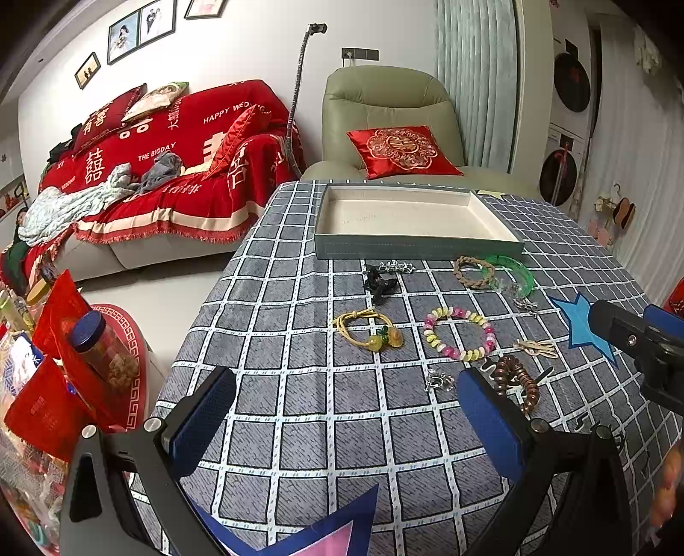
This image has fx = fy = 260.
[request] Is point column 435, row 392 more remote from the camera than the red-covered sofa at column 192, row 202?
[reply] no
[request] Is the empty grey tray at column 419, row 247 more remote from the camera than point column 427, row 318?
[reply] yes
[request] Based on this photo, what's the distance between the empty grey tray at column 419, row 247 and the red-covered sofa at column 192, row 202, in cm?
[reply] Close to 100.1cm.
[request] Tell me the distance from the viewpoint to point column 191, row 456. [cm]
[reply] Its depth is about 6.3cm.
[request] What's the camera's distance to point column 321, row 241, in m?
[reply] It's 0.314m away.
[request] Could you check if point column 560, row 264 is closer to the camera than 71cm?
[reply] yes
